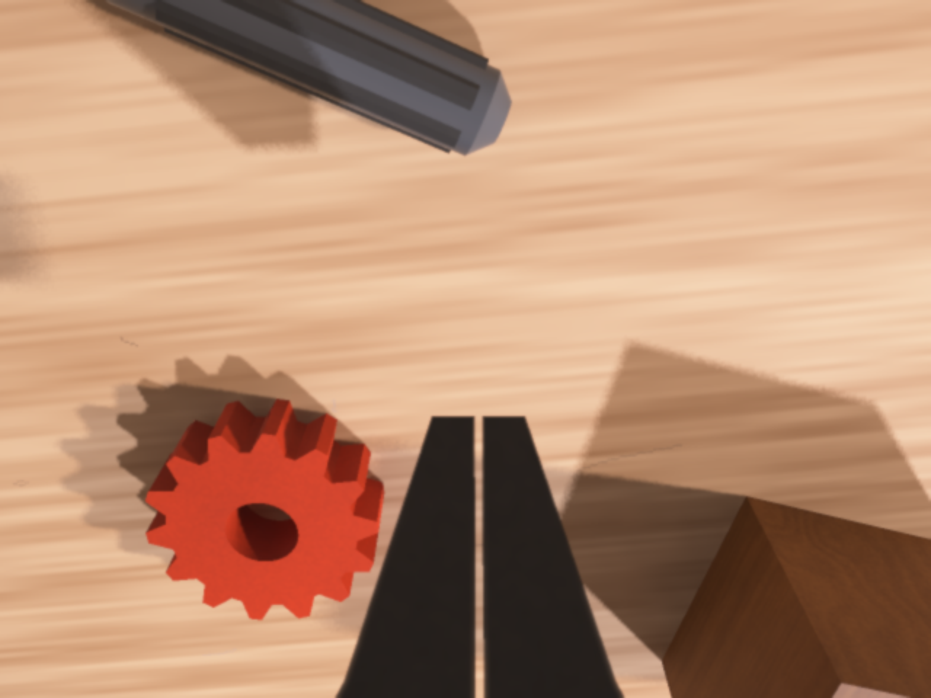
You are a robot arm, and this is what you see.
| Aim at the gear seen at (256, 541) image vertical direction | Down. |
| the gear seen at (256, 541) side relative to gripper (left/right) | Left. |
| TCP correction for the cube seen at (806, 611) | 4.9 centimetres to the right, 3.5 centimetres down. |
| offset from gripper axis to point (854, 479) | 6.7 centimetres to the right, 3.1 centimetres down. |
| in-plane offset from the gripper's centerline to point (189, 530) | 4.8 centimetres to the left, 3.3 centimetres down. |
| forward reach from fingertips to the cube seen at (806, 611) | 1.6 centimetres. |
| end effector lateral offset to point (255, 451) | 3.5 centimetres to the left. |
